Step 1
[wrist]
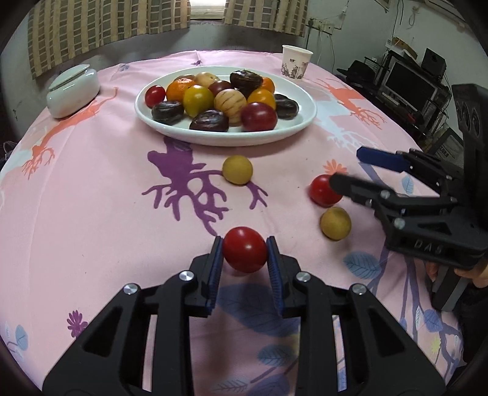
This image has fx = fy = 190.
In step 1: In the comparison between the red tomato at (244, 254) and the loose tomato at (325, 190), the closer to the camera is the red tomato.
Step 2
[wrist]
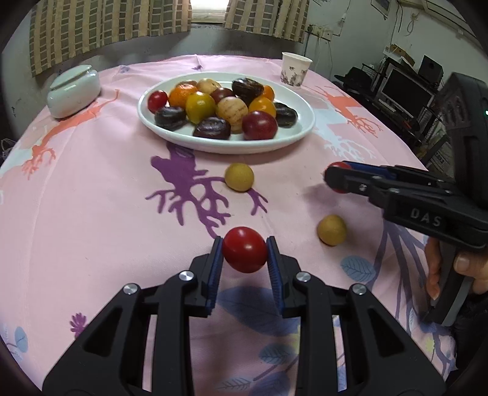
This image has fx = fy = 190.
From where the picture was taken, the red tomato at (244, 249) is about 4.1 inches away.
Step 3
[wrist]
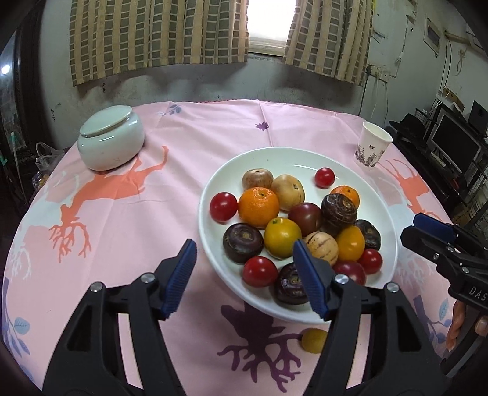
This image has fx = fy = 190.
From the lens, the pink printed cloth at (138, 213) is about 8.3 inches away.
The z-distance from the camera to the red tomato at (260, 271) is 5.9 inches.
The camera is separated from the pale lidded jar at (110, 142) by 9.3 inches.
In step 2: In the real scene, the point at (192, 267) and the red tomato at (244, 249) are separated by 1.2 inches, point to point.
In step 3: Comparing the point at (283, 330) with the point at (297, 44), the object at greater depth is the point at (297, 44).
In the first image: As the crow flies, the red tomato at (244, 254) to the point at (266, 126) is 5.2 inches.
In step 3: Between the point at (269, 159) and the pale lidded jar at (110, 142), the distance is 10.2 inches.
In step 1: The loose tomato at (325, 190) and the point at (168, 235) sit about 5.3 inches from each other.
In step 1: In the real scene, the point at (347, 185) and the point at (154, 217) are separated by 6.0 inches, point to point.
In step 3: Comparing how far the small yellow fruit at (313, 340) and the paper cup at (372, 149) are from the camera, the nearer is the small yellow fruit.
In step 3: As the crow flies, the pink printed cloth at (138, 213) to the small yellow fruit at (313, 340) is 9.5 inches.
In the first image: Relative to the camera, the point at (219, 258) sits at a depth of 3.9 inches.
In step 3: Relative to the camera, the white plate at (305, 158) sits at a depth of 11.5 inches.
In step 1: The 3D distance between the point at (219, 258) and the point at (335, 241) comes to 4.1 inches.
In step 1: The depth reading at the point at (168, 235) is 5.2 inches.
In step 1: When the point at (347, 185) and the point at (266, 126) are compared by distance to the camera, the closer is the point at (347, 185).
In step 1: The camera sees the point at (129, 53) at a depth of 24.4 inches.
